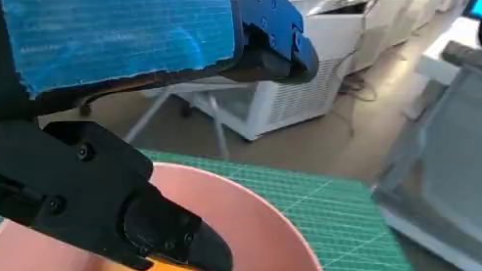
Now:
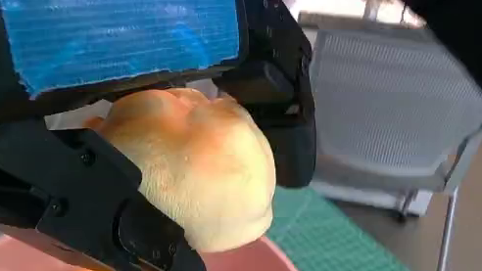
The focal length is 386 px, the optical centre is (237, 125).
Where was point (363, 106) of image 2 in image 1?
out of view
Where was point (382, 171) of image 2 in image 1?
[480, 237]
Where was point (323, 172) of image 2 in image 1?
[413, 213]
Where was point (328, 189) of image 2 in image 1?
[414, 231]
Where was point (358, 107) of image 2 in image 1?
[477, 160]
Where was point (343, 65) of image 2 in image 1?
[476, 111]
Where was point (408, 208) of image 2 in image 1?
out of view
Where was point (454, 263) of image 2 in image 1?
out of view
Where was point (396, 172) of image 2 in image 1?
out of view
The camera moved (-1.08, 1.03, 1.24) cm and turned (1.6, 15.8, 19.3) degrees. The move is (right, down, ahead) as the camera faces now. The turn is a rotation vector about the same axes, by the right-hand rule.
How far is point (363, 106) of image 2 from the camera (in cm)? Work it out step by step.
Match in image 1: out of view, so can't triangulate
Estimated depth ≈ 100.0 cm
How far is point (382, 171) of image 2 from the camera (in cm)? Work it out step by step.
Match in image 1: (480, 237)
Lens distortion: small
Corrected for the turn = (480, 237) rotated by (-1.6, -15.8, -19.3) degrees = (374, 174)
Shift in x = 374 − 382 = -8 px, too small to triangulate
Estimated depth ≈ 102.2 cm
